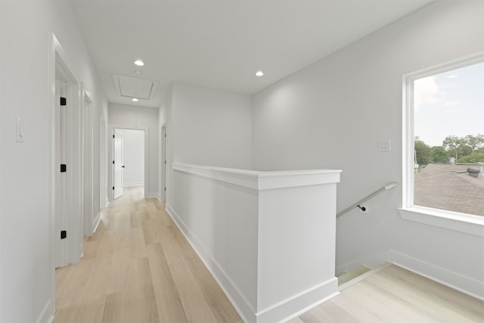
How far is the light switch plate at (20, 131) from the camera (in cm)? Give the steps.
Edges: (19, 118), (19, 142)
Physical size ≈ 12.7 cm
Apparent size = 142 - 118 = 24 px
Focal length ≈ 210 px
Depth = focal length · physical size / apparent size = 210 · 12.7 / 24 = 111.1 cm
